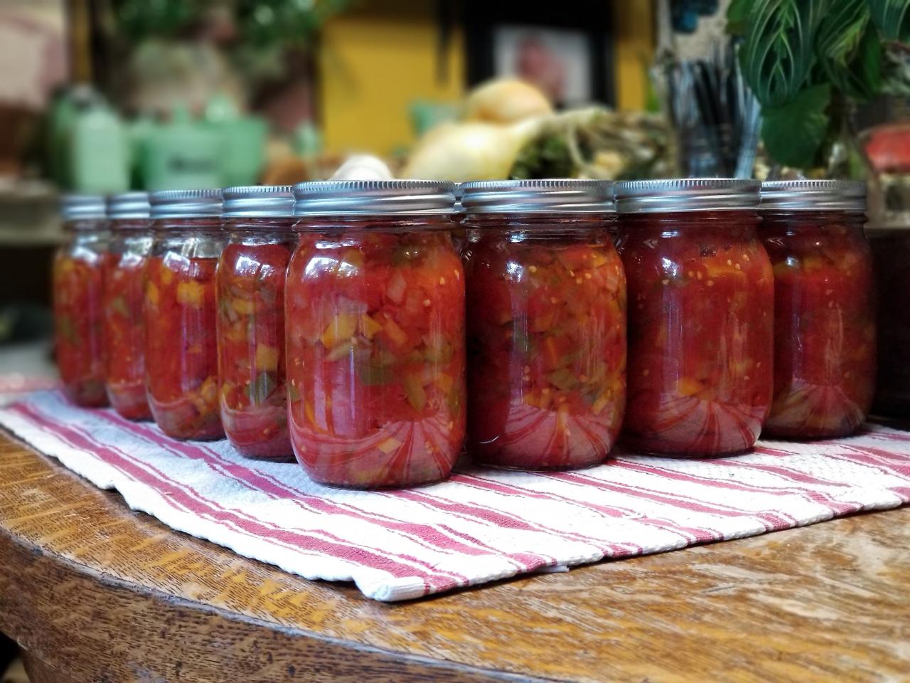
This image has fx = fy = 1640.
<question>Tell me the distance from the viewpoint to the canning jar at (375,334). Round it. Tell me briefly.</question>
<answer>Looks like 73 centimetres.</answer>
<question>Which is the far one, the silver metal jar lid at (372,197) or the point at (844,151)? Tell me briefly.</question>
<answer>The point at (844,151), by depth.</answer>
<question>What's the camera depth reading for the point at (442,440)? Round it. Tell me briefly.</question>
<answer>It's roughly 75 centimetres from the lens.</answer>
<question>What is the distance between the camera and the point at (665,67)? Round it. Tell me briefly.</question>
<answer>101 centimetres, roughly.</answer>
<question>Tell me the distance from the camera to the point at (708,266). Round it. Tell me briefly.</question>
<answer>The point at (708,266) sits about 78 centimetres away.</answer>
